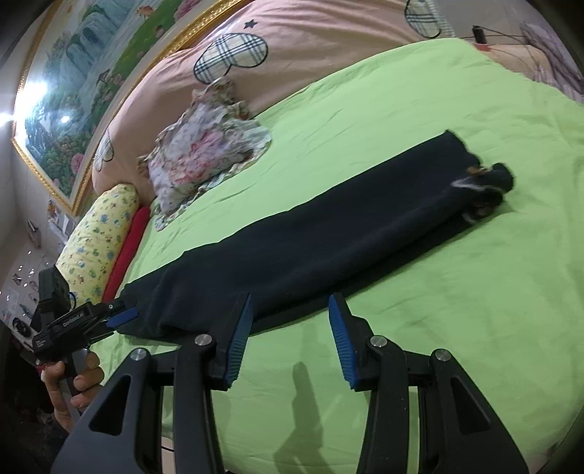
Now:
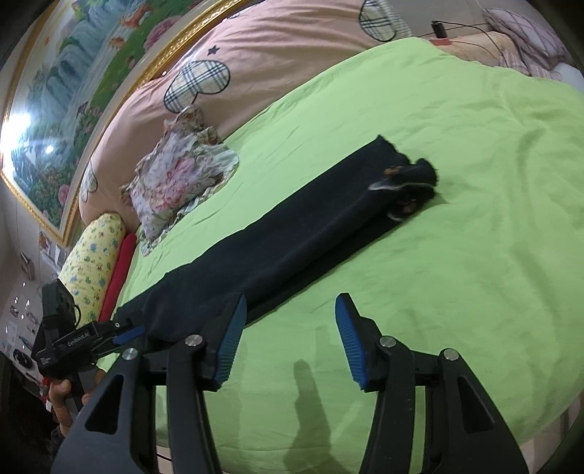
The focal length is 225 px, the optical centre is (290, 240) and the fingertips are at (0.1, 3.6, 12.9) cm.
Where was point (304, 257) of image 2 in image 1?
[376, 251]
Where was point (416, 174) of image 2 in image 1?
[499, 178]
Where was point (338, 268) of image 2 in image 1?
[410, 266]
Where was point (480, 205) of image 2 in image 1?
[547, 219]
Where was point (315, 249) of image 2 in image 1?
[390, 242]
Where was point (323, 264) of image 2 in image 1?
[395, 260]
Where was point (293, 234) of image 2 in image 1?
[355, 222]
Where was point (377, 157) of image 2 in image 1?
[450, 153]
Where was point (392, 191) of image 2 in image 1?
[476, 191]
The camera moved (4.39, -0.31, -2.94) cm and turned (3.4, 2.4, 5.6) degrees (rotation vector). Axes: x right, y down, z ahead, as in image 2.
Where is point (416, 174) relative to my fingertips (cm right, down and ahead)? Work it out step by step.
Same point in image 1: (499, 178)
Lens distortion: too large to triangulate
Depth by eye ≈ 14.2 cm
Right of the camera ≈ 9.2 cm
Down from the camera ≈ -4.9 cm
Offset = (right, down, depth) - fingertips = (9.2, -4.9, 14.2) - (0.1, 3.6, 12.9) = (9.1, -8.5, 1.3) cm
Would closing now pinch that exact spot? no
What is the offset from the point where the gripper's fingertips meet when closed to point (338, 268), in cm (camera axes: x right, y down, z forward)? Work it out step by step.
Same point in image 1: (410, 266)
Lens distortion: too large to triangulate
Depth by eye ≈ 17.6 cm
Right of the camera = (x - centre x) * depth / focal length = (338 - 290) * 17.6 / 225 = 3.8 cm
Down from the camera = (y - centre y) * depth / focal length = (268 - 240) * 17.6 / 225 = 2.2 cm
Offset = (right, down, depth) - fingertips = (3.8, 2.2, 17.6) - (0.1, 3.6, 12.9) = (3.7, -1.4, 4.7) cm
Would closing now pinch that exact spot? no
